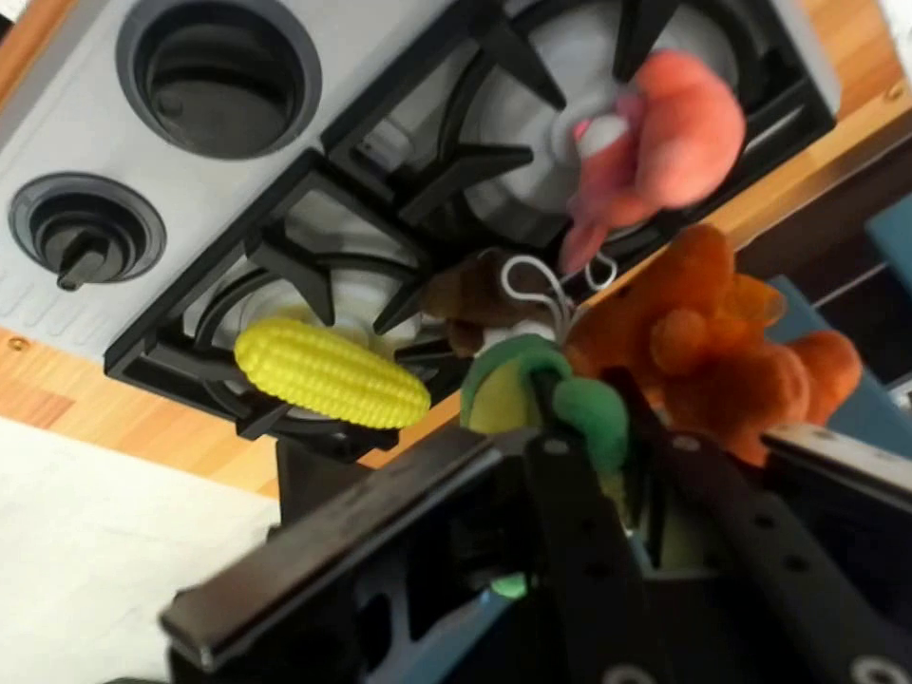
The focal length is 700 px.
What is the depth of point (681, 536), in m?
0.11
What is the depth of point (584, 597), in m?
0.08
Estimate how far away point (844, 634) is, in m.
0.07
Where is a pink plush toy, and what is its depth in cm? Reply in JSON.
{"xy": [689, 134], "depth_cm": 20.6}
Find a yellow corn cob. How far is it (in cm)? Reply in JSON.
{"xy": [333, 373], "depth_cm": 28.5}
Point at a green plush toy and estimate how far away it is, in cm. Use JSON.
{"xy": [592, 409], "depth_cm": 14.0}
